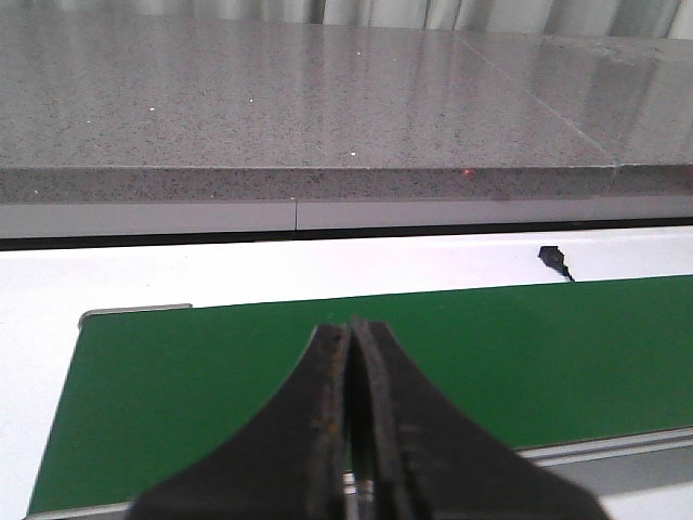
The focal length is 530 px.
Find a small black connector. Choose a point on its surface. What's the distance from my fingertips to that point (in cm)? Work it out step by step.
Where the fingertips would meet: at (345, 389), depth ~ 11.6 cm
Small black connector: at (552, 257), depth ~ 61.7 cm
Forward = object depth - fingertip depth = 61.7 - 11.6 = 50.1 cm
Right of the fingertips ~ 23.7 cm
Down from the fingertips ~ -1.1 cm
Distance = sqrt(forward**2 + right**2 + down**2) = sqrt(50.1**2 + 23.7**2 + (-1.1)**2) = 55.4 cm
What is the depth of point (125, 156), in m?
0.550
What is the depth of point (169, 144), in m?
0.580
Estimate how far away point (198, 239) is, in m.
0.607
